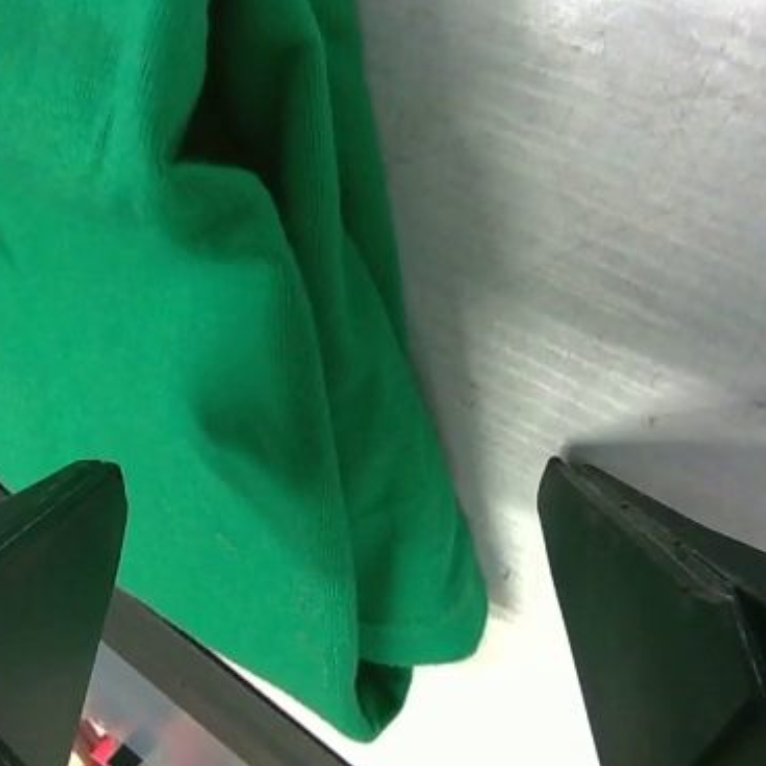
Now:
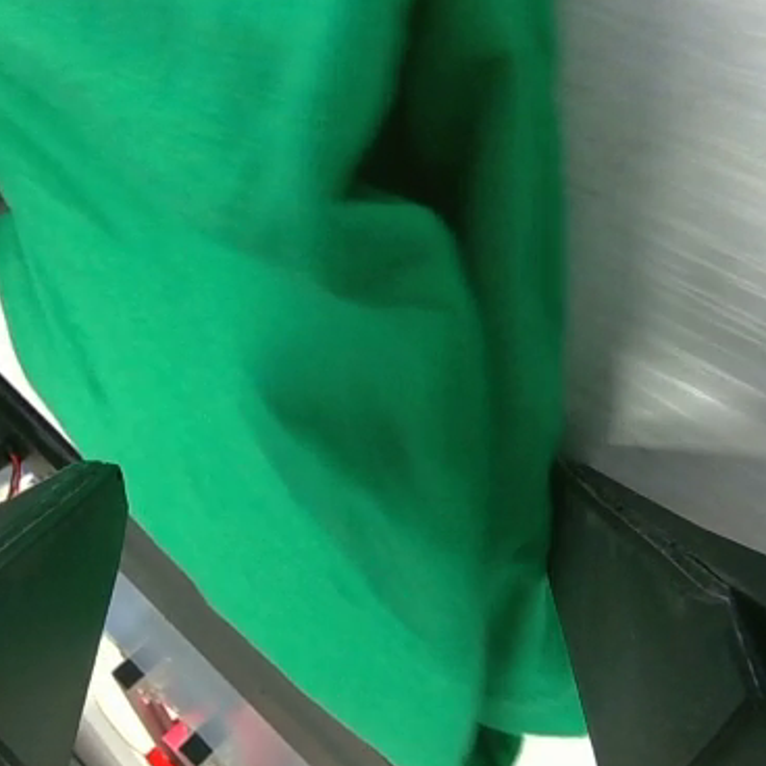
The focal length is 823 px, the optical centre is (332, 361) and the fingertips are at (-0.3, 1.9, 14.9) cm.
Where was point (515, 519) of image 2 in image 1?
[367, 456]
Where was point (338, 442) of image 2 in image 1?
[216, 400]
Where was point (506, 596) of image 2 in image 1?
[381, 533]
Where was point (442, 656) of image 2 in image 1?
[316, 580]
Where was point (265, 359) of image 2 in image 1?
[140, 330]
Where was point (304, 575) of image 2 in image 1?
[201, 537]
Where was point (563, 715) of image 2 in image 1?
[436, 640]
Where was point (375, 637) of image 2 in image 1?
[267, 581]
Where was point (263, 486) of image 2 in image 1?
[154, 455]
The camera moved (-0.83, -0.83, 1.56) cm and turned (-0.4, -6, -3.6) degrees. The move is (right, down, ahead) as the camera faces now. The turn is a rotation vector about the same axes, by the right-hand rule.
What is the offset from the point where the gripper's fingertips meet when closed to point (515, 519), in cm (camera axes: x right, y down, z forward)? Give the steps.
Same point in image 1: (367, 456)
Lens distortion: small
With the camera's turn undone = (367, 456) rotated by (0.4, 6, 3.6) degrees = (448, 456)
Disparity in x = 448 − 515 = -67 px
Pixels from centre = 448 − 332 = 116 px
Depth = (focal length × move right − pixels from centre × move ahead) ÷ disparity = (823 × (-0.83) − 116 × 1.56) ÷ (-67) = (-683.09 − 180.96) ÷ (-67) = -864.05 ÷ (-67) = 12.9 cm
Right of the camera = (x − centre x) × depth ÷ focal length = (515 − 332) × 12.9 ÷ 823 = 2.9 cm
Down from the camera = (y − centre y) × depth ÷ focal length = (519 − 361) × 12.9 ÷ 823 = 2.5 cm
Offset = (right, down, depth) − fingertips = (2.9, 2.5, 12.9) − (-0.3, 1.9, 14.9) = (3.2, 0.6, -2.0) cm
Is that point where the fingertips would close? maybe
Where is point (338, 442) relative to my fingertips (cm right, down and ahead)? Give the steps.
Same point in image 1: (216, 400)
Lens distortion: small
With the camera's turn undone = (216, 400) rotated by (0.4, 6, 3.6) degrees = (301, 389)
Disparity in y = 389 − 442 = -53 px
Pixels from centre = 389 − 361 = 28 px
Depth = (focal length × move down − pixels from centre × move ahead) ÷ disparity = (823 × (-0.83) − 28 × 1.56) ÷ (-53) = (-683.09 − 43.68) ÷ (-53) = -726.77 ÷ (-53) = 13.7 cm
Right of the camera = (x − centre x) × depth ÷ focal length = (338 − 332) × 13.7 ÷ 823 = 0.1 cm
Down from the camera = (y − centre y) × depth ÷ focal length = (442 − 361) × 13.7 ÷ 823 = 1.3 cm
Offset = (right, down, depth) − fingertips = (0.1, 1.3, 13.7) − (-0.3, 1.9, 14.9) = (0.4, -0.6, -1.2) cm
Is that point where the fingertips would close? maybe
